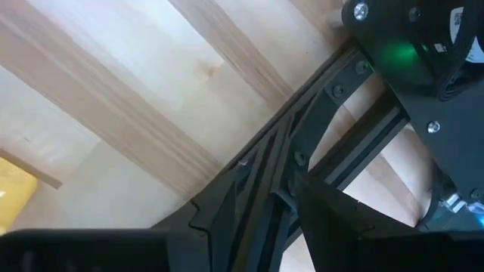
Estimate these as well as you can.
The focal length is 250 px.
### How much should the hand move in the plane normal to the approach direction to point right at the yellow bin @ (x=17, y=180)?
14.7 cm left; 2.0 cm down

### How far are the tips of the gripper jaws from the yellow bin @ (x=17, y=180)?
15.2 cm

